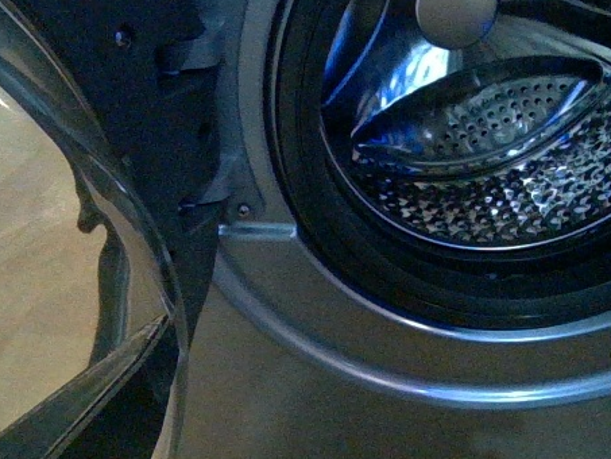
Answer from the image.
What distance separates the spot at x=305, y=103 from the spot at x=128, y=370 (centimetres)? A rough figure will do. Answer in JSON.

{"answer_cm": 27}

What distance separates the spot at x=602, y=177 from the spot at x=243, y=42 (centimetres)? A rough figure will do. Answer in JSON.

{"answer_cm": 45}

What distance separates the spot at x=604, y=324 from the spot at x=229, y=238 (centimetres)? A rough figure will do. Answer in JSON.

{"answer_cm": 31}

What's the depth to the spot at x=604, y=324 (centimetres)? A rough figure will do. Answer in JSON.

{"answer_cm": 43}

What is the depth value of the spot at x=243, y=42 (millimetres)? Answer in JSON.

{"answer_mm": 315}

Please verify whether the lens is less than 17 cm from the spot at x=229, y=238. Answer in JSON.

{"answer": false}

